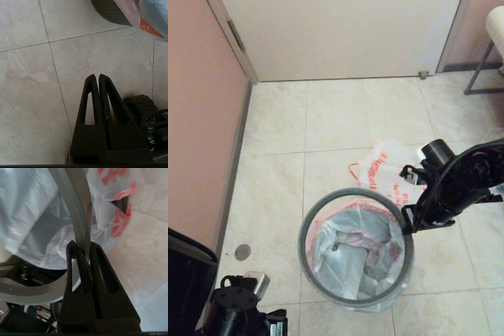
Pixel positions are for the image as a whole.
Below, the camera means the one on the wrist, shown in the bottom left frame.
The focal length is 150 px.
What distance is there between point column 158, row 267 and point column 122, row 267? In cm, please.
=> 12.5 cm
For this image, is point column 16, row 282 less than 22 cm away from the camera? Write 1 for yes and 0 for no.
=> 0
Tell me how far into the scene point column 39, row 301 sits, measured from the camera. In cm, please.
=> 18.7 cm
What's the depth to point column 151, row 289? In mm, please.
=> 625 mm
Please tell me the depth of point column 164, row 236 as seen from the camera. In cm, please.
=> 45.1 cm
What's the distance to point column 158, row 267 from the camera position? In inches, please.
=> 21.1 in
